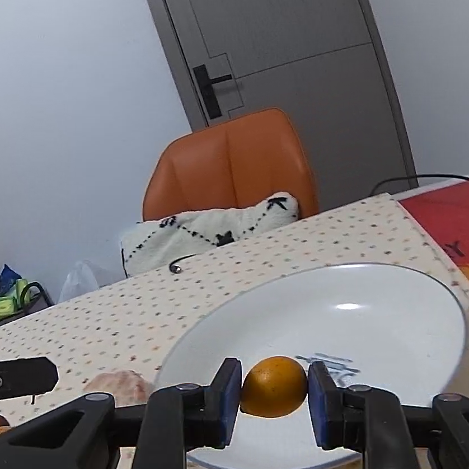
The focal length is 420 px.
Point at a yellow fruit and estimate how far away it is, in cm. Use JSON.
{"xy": [276, 388], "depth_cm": 12.5}
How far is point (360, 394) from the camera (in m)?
0.098
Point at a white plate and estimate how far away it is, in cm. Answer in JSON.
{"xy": [388, 327], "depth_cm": 29.3}
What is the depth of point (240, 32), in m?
1.552
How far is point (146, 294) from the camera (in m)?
0.547
